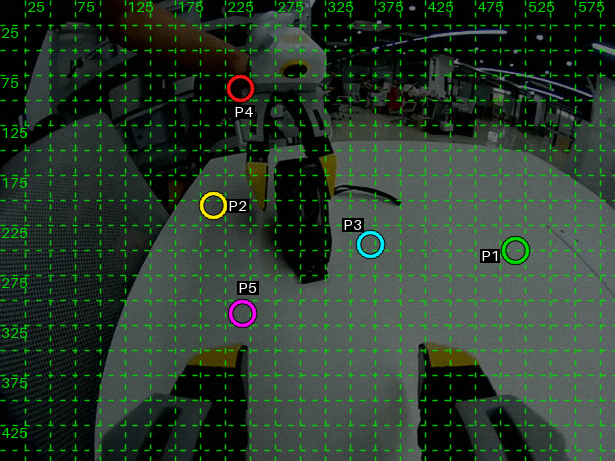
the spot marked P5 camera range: 0.185 m
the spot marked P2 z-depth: 0.344 m
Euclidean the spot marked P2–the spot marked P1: 0.416 m
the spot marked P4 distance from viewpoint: 0.232 m
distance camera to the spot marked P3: 0.245 m
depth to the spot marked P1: 0.210 m
